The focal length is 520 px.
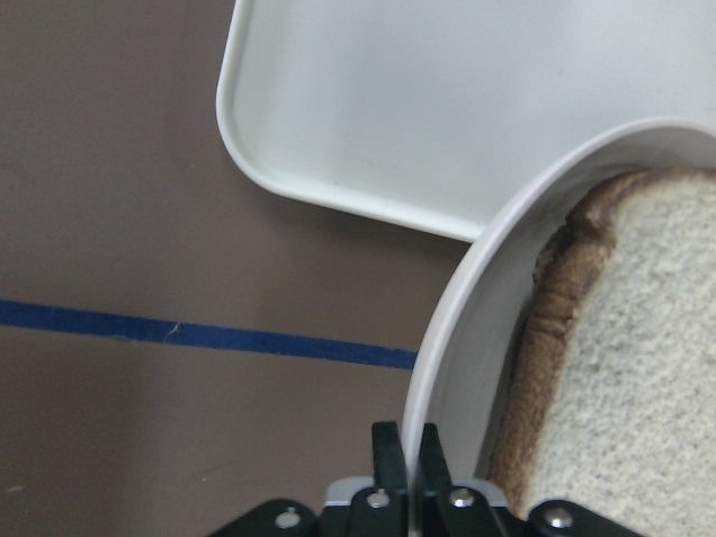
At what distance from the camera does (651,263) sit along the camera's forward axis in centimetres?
18.0

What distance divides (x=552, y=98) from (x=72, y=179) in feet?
0.725

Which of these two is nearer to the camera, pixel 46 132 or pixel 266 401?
pixel 46 132

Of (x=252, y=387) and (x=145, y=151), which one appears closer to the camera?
(x=145, y=151)

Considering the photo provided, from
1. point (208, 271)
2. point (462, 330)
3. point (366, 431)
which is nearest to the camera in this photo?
point (462, 330)

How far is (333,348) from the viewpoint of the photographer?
24.8 centimetres

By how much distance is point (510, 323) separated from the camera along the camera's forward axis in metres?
0.178

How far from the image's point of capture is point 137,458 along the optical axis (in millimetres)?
229

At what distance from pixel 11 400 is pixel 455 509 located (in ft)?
0.613

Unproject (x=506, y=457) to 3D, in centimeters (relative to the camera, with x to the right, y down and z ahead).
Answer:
(4.7, 6.0, 16.4)

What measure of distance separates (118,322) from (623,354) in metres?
0.189

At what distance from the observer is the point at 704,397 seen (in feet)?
0.598

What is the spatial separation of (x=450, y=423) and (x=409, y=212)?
107 mm

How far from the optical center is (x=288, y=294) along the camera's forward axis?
236 millimetres

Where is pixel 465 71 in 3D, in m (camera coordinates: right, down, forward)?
(0.050, -0.092, 0.243)

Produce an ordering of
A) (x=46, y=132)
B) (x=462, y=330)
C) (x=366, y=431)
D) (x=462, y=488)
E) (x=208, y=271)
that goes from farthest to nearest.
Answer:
(x=366, y=431) > (x=208, y=271) > (x=46, y=132) > (x=462, y=330) > (x=462, y=488)

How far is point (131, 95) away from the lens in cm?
20.1

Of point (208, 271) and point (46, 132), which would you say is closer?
point (46, 132)

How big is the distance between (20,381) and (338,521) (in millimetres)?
163

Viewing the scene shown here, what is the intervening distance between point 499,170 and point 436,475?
0.571ft

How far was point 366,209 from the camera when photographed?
239 millimetres

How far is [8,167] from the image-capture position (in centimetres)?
19.2

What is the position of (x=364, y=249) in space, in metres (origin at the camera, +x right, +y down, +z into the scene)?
(0.003, -0.009, 0.244)
